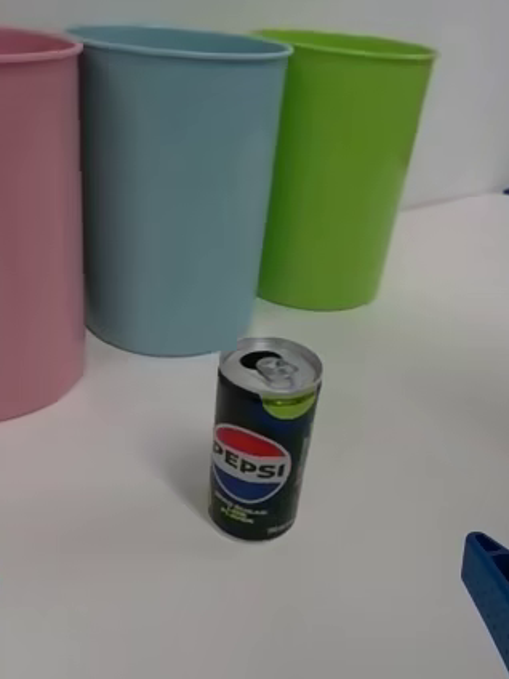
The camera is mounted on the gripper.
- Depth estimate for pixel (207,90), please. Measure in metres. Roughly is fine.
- 0.41 m
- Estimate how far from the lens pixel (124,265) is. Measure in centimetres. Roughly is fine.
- 47 cm
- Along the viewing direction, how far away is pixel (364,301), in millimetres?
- 618 mm
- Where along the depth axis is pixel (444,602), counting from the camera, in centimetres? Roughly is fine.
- 32 cm
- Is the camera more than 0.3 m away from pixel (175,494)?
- yep
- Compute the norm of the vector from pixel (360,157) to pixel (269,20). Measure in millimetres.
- 180 mm
